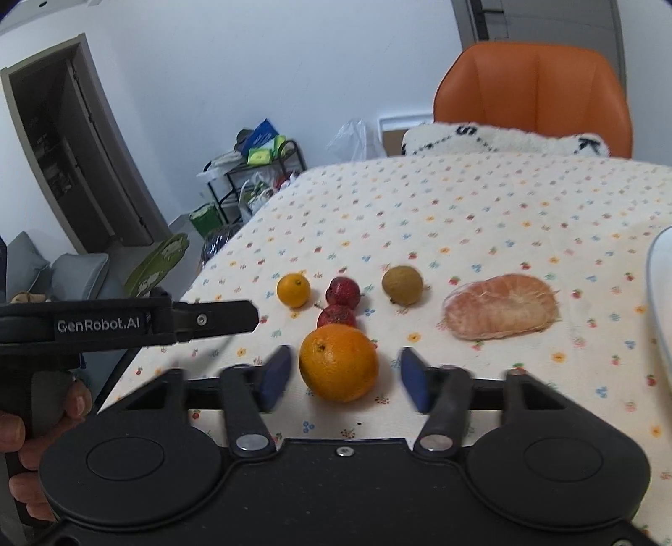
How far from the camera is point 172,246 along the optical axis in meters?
2.239

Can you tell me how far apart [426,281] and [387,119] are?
1.535 m

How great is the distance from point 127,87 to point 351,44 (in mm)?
1804

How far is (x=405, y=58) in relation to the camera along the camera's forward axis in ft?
4.068

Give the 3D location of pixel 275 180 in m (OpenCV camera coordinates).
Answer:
(-0.405, -0.563, 1.735)

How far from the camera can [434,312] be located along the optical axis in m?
0.195

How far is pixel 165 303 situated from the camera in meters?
0.115

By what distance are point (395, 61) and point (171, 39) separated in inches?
57.93

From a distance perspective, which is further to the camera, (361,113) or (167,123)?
(167,123)

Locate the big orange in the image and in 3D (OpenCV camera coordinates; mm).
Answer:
(338, 362), at (-3, 41, 148)

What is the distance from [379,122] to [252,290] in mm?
1522

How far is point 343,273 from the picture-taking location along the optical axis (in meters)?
0.250

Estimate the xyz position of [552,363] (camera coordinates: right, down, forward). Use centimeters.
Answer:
(11.5, 4.8, 14.1)

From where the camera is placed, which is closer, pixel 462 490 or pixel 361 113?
pixel 462 490

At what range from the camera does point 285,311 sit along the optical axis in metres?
0.233

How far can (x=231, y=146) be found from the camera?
6.128 ft

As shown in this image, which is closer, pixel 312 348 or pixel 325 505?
pixel 325 505

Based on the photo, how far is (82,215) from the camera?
2.500 m
